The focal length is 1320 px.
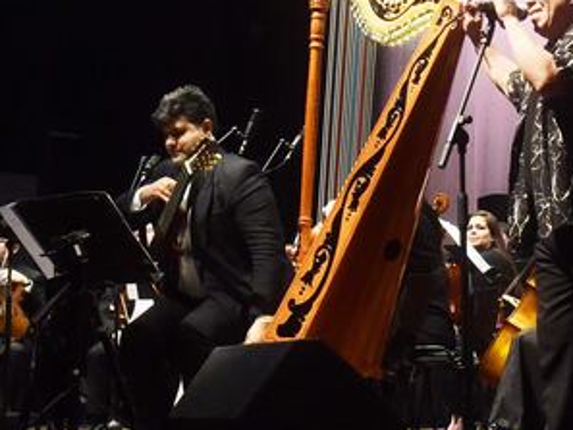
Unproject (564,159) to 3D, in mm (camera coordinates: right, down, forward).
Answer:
(812, -164, 3801)

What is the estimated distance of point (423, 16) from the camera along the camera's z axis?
385cm

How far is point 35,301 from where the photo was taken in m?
8.02

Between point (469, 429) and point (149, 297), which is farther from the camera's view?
point (149, 297)

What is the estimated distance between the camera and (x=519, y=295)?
20.5 ft

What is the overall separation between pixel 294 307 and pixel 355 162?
1.53ft

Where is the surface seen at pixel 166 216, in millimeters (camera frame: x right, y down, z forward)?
(-428, 7, 4873)

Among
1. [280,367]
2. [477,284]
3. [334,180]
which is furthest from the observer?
[477,284]

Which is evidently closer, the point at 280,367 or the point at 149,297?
the point at 280,367

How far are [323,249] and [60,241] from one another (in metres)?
0.74

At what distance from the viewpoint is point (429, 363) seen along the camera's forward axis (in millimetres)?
6704

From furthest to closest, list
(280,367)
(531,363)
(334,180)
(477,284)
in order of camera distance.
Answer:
(477,284) > (531,363) > (334,180) > (280,367)

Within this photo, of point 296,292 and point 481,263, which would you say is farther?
point 481,263

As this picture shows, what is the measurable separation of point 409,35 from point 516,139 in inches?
21.9

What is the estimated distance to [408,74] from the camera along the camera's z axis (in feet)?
12.7

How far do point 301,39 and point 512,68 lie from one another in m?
7.15

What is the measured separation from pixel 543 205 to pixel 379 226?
0.49 meters

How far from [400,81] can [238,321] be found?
1.31 metres

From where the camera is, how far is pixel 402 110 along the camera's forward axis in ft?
12.6

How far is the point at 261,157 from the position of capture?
11395mm

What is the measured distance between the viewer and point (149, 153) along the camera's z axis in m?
10.9

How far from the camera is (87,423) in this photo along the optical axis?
908 centimetres

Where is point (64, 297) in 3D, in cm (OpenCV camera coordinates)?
(-63, 24, 388)
